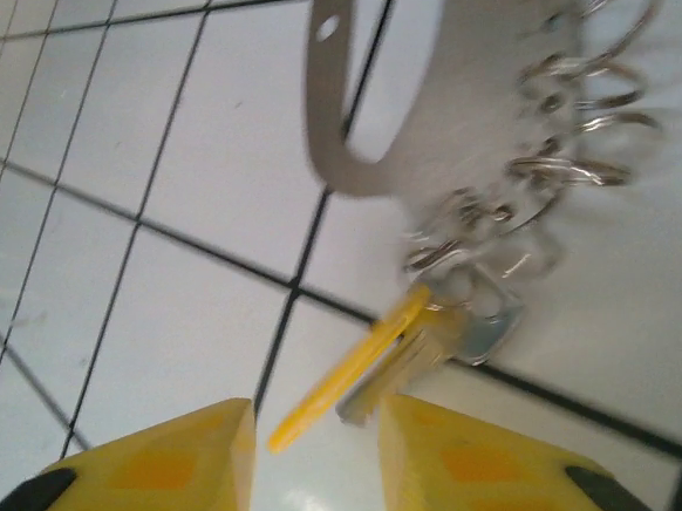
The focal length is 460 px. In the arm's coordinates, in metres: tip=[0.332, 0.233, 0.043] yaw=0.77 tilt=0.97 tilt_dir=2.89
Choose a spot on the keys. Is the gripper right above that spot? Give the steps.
Keys: pixel (356, 368)
Where the gripper would land: (391, 415)
Gap right in the picture ~ -0.008 m
Gap up in the picture ~ 0.012 m
Picture right, in the arm's axes = (cos(yaw), sin(yaw)) = (cos(0.77), sin(0.77)) = (0.718, 0.696)
Picture up, in the arm's axes = (-sin(yaw), cos(yaw)) = (-0.696, 0.718)
Move = gap right * picture right + gap up * picture up = -0.008 * (0.718, 0.696) + 0.012 * (-0.696, 0.718) = (-0.014, 0.003) m
New position = tip + move = (0.332, 0.233) + (-0.014, 0.003) = (0.318, 0.236) m
Distance to move = sqrt((-0.014)**2 + 0.003**2) = 0.014 m
Lined up (within 0.02 m)? 0.014 < 0.02, so yes
